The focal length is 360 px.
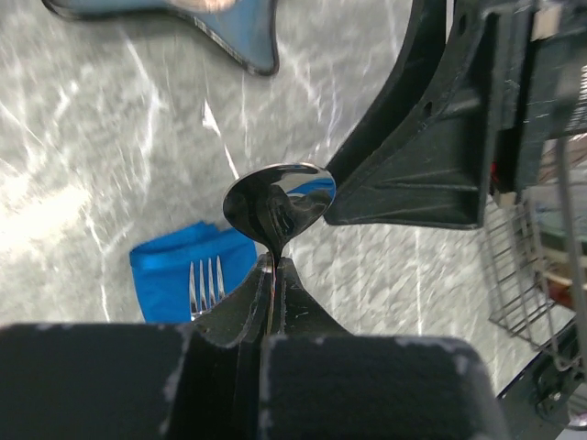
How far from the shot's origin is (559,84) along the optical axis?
0.140 meters

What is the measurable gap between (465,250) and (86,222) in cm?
37.4

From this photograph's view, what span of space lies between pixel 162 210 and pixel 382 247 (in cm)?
20.7

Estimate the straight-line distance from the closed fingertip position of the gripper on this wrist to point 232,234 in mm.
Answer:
117

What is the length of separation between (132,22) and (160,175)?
0.352 feet

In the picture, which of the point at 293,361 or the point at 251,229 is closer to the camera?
the point at 293,361

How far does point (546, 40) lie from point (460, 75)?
0.029 metres

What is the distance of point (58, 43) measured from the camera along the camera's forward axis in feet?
0.751

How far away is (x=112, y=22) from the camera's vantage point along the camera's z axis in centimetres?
24.2

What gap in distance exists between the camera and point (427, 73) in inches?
7.09

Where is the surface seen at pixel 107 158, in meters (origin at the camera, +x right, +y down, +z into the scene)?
(-0.126, -0.044, 0.244)

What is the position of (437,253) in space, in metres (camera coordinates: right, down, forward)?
(0.156, 0.033, 0.385)

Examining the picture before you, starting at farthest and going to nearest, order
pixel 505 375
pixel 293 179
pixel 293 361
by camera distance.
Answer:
pixel 505 375 > pixel 293 179 > pixel 293 361

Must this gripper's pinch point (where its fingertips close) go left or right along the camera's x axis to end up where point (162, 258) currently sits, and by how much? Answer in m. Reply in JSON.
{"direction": "left", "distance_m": 0.080}

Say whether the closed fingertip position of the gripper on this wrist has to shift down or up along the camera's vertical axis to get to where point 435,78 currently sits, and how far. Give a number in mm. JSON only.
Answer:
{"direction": "up", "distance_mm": 76}

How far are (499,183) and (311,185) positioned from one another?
0.335ft

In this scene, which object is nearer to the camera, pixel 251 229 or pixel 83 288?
pixel 251 229

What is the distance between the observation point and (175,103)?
262mm

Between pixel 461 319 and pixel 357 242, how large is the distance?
0.175 metres

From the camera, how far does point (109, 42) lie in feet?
0.793

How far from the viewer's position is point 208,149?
27.4cm

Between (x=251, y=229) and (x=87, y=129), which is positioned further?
(x=87, y=129)

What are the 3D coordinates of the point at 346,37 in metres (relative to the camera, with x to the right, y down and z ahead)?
(0.049, -0.169, 0.326)

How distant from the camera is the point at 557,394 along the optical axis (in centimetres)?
47.8

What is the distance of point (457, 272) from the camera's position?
15.73 inches

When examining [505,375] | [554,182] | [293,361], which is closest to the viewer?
[293,361]

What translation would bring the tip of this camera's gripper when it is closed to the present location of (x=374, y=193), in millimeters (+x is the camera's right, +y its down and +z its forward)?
(47, -32, 32)
